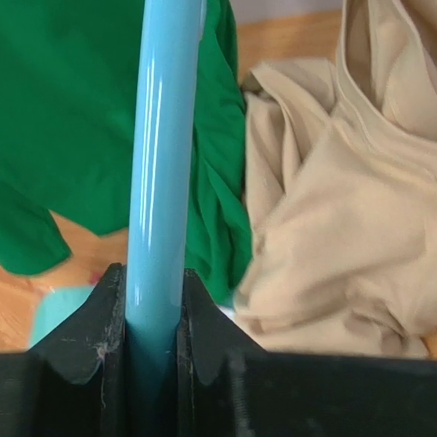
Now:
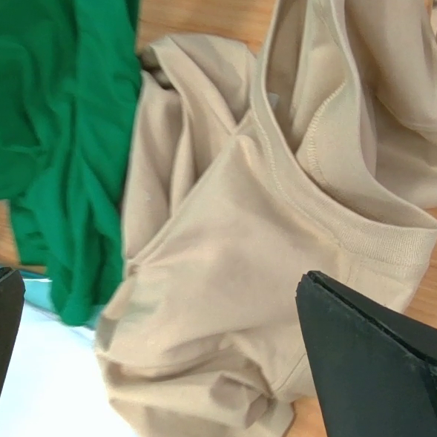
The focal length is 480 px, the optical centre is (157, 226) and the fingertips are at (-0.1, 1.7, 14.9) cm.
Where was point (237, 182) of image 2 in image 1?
[338, 153]
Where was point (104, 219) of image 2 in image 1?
[231, 210]
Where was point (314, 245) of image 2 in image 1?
[414, 189]
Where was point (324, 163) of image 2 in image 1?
[406, 109]
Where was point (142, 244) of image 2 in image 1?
[265, 215]
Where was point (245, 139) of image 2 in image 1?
[338, 122]
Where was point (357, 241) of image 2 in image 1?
out of view
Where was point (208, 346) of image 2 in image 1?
[335, 293]
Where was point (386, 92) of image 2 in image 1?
out of view
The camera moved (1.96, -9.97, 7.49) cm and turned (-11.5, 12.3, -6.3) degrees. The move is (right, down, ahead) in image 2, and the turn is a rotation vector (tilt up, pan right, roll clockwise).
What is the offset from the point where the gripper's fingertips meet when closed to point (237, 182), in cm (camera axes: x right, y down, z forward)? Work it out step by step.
Same point in image 1: (338, 153)
Lens distortion: small
With the camera's turn undone = (338, 153) rotated by (11.5, -12.3, 6.3) degrees = (245, 72)
Shift in y = 72 - 182 = -110 px
Pixels from centre = 72 - 226 = -154 px
Depth = (focal length · move down - pixels from centre · move ahead) / shift = (480 · (-9.97) - (-154) · 7.49) / (-110) = (-4785.6 - (-1153.46)) / (-110) = -3632.14 / (-110) = 33.0 cm
Right of the camera = (x - centre x) · depth / focal length = (237 - 157) · 33.0 / 480 = 5.5 cm
Down from the camera = (y - centre y) · depth / focal length = (182 - 226) · 33.0 / 480 = -3.0 cm
Offset = (right, down, depth) - fingertips = (5.5, -3.0, 33.0) - (-0.1, 1.7, 14.9) = (5.6, -4.7, 18.1) cm
Would the fingertips close on that exact spot? no
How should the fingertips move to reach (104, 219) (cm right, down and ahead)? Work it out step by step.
Same point in image 1: (231, 210)
Lens distortion: small
With the camera's turn undone = (231, 210) rotated by (11.5, -12.3, 6.3) degrees = (134, 115)
Shift in y = 115 - 219 = -104 px
Pixels from centre = 115 - 226 = -111 px
Depth = (focal length · move down - pixels from centre · move ahead) / shift = (480 · (-9.97) - (-111) · 7.49) / (-104) = (-4785.6 - (-831.39)) / (-104) = -3954.21 / (-104) = 38.0 cm
Right of the camera = (x - centre x) · depth / focal length = (104 - 157) · 38.0 / 480 = -4.2 cm
Down from the camera = (y - centre y) · depth / focal length = (219 - 226) · 38.0 / 480 = -0.6 cm
Offset = (right, down, depth) - fingertips = (-4.2, -0.6, 38.0) - (-0.1, 1.7, 14.9) = (-4.1, -2.3, 23.1) cm
Would the fingertips close on that exact spot? no
